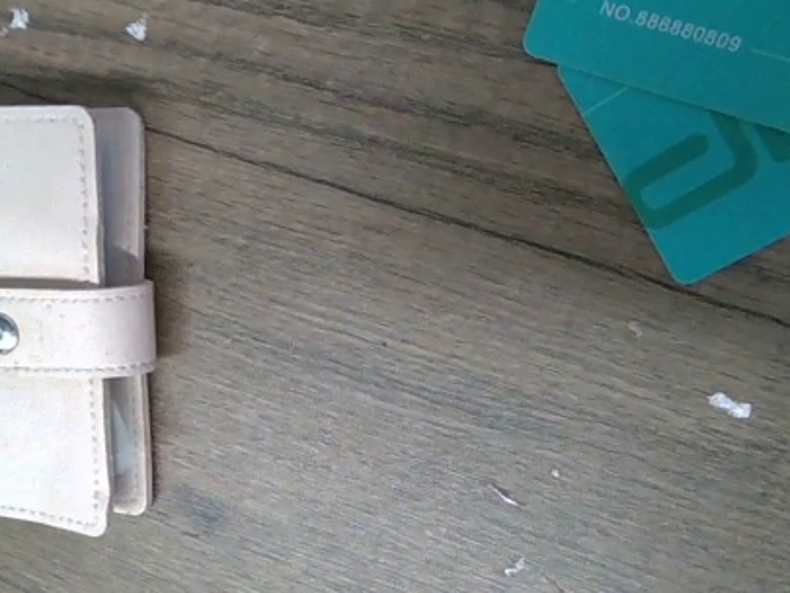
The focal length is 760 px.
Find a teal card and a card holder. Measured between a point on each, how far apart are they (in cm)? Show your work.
Teal card: at (718, 184), depth: about 15.2 cm
Card holder: at (2, 213), depth: about 18.0 cm
Offset in the image plane: about 15.5 cm
Depth offset = 18.0 - 15.2 = 2.8 cm
Total distance = sqrt(offset in the image plane^2 + depth offset^2) = sqrt(15.5^2 + 2.8^2) = 15.8 cm
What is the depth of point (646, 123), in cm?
15.4
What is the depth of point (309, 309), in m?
0.183
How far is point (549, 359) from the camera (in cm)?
17.0
